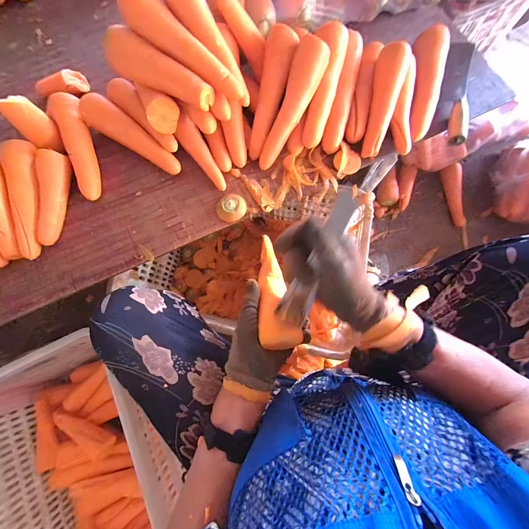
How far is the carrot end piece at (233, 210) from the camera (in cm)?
45.2
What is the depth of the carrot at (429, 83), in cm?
47.1
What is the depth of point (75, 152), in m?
0.427
